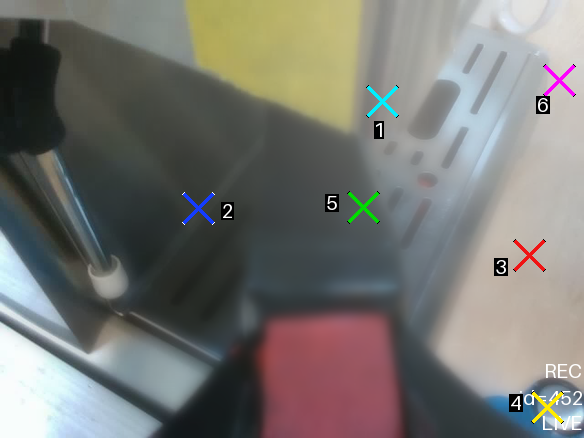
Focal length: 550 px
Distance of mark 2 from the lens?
Maybe 278 mm.
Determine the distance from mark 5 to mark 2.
About 190 mm, straight-line.
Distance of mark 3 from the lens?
Roughly 343 mm from the viewpoint.
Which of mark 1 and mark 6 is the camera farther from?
Mark 6 is the more distant one.
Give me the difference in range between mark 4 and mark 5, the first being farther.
Just about 117 mm.
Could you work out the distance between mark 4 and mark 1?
About 186 mm.
